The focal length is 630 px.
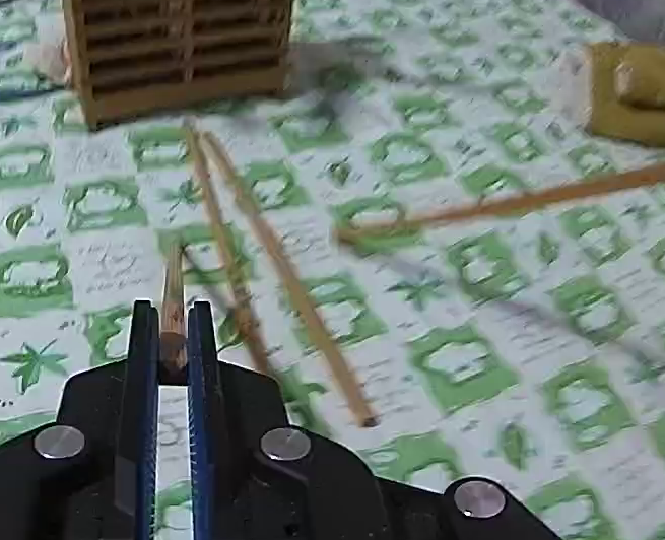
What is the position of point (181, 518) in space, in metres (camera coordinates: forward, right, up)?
(0.219, -0.051, -0.095)

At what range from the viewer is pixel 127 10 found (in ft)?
1.073

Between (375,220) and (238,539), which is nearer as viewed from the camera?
(238,539)

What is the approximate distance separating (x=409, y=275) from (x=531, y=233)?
89mm

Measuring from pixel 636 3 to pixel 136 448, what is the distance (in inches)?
30.43

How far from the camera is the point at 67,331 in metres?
0.266

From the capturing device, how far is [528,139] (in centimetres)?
42.8

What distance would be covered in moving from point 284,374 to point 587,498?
5.91 inches

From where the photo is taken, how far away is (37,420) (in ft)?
0.762

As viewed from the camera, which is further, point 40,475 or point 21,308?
point 21,308

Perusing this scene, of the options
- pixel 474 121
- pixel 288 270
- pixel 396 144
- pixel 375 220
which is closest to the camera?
pixel 288 270

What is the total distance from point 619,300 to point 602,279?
0.058ft

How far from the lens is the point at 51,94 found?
0.386 metres

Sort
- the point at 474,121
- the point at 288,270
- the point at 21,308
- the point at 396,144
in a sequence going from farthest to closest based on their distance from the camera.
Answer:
the point at 474,121 → the point at 396,144 → the point at 288,270 → the point at 21,308

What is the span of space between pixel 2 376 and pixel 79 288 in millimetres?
60

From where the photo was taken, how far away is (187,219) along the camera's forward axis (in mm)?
329

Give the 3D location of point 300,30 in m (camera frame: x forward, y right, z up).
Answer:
(0.498, -0.022, 0.199)

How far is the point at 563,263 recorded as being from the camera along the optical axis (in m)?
0.348

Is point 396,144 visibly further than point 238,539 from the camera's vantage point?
Yes

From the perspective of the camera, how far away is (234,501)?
0.076m

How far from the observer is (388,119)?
423 mm

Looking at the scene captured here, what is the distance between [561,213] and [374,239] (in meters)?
0.129

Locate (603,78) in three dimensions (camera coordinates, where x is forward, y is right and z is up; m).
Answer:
(0.446, 0.221, 0.137)
